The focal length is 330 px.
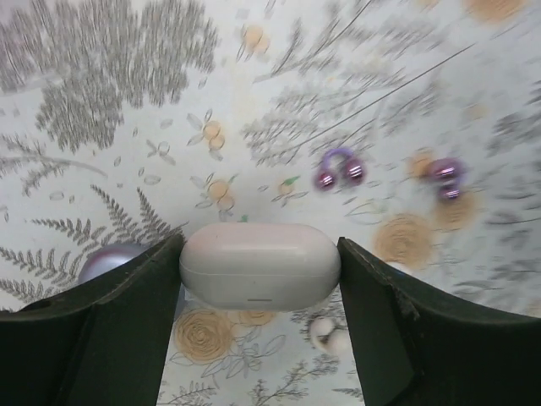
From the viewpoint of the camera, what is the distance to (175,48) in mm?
197

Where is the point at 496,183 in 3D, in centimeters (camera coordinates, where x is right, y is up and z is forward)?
(15.7, 1.5, 22.1)

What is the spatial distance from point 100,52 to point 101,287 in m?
0.164

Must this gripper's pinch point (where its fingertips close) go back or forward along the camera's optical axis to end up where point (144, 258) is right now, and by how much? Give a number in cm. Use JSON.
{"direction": "back", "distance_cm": 3.6}

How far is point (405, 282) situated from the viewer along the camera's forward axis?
0.093m

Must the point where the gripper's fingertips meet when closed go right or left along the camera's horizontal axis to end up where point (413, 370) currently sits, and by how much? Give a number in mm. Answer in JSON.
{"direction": "right", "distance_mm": 35}

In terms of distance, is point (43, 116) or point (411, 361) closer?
point (411, 361)

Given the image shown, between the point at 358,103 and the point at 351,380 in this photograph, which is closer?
the point at 358,103

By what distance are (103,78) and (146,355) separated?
0.166 metres

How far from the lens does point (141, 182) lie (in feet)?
0.677

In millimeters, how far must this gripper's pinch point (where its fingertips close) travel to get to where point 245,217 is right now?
66

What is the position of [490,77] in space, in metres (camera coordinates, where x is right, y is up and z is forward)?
(0.146, 0.083, 0.211)

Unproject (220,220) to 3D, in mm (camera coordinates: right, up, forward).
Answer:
(-28, -9, 213)

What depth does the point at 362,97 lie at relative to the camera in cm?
20.7

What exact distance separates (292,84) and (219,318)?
0.520 ft

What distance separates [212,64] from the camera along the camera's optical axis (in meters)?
0.199

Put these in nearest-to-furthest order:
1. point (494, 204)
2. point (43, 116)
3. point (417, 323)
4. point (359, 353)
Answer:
1. point (417, 323)
2. point (359, 353)
3. point (43, 116)
4. point (494, 204)

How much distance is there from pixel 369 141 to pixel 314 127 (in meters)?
0.037

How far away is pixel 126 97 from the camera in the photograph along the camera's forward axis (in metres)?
0.199

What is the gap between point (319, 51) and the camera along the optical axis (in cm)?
20.2

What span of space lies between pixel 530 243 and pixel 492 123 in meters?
0.089

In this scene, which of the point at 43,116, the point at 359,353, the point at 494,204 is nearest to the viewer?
the point at 359,353

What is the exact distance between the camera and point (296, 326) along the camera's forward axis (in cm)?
22.6

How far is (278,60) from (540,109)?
0.575 feet

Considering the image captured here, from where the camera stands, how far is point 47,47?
193 mm

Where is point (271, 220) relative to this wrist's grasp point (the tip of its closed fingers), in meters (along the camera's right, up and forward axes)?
(0.006, 0.009, 0.065)

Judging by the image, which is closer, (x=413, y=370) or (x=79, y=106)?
(x=413, y=370)
